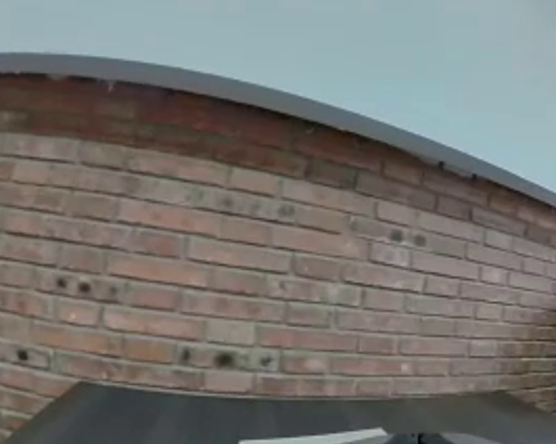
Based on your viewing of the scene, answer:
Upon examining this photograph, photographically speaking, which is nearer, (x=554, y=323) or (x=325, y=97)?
(x=325, y=97)

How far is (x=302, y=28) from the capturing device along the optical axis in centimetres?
69.9

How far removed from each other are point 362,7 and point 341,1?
0.173 feet

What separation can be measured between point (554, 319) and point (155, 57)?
1393 mm

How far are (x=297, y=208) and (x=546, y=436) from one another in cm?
81.4

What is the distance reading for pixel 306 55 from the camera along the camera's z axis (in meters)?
0.691

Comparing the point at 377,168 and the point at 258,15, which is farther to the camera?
the point at 377,168

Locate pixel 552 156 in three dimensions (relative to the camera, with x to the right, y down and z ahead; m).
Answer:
(0.790, -0.243, 0.710)

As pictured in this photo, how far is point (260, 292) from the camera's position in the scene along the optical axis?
0.756 metres

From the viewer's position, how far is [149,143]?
2.593 ft

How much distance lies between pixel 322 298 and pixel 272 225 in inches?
8.36

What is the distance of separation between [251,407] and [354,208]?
53.3 centimetres

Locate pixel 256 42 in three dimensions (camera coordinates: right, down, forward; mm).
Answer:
(-67, -382, 688)

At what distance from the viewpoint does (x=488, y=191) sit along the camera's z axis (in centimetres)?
82.4

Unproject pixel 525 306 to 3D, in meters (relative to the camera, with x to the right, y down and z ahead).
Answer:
(0.788, 0.264, 0.781)

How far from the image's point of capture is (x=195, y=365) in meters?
0.727

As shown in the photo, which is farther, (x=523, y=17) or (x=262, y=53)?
(x=523, y=17)

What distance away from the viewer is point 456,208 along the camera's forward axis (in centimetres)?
81.1

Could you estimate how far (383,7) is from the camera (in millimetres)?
722

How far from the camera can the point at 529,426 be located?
485 mm

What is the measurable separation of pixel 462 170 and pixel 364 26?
0.483 m
